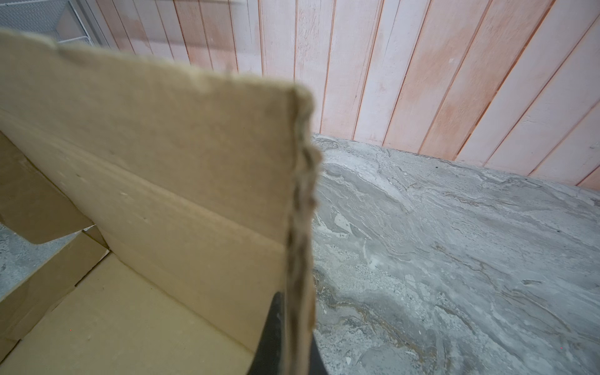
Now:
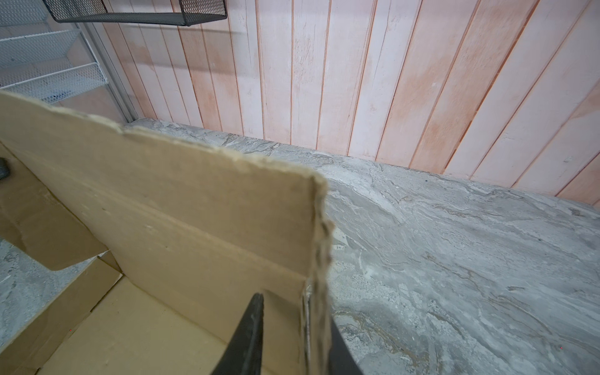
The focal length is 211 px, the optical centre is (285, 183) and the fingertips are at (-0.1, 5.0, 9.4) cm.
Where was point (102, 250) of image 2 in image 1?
[87, 224]
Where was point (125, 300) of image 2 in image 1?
[111, 276]
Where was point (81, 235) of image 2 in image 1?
[63, 207]
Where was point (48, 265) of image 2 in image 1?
[30, 238]
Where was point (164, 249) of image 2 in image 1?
[143, 221]
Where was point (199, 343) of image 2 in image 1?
[185, 323]
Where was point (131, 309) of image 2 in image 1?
[117, 286]
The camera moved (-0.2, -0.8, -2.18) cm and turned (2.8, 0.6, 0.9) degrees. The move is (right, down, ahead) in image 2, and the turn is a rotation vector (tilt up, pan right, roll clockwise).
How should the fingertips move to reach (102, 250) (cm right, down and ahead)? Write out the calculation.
In image 1: (87, 224)
Lens distortion: small
Without the rotation = (87, 224) rotated by (-2.8, -0.6, -0.9) degrees = (81, 238)
Parallax in x = 81 - 102 = -21 px
Pixels from centre = 81 - 285 = -204 px
Depth = (focal length * move right - pixels from centre * move ahead) / parallax = (211 * (-0.2) - (-204) * (-2.18)) / (-21) = (-42.2 - 444.72) / (-21) = -486.92 / (-21) = 23.2 cm
Right of the camera: about -20.1 cm
Down from the camera: about 7.0 cm
From the fingertips = (right, down, depth) - fingertips = (-20.1, 7.0, 23.2) - (-0.1, 5.0, 9.4) = (-20.0, 2.0, 13.8) cm
If I closed now, would that point be between the fingertips? no
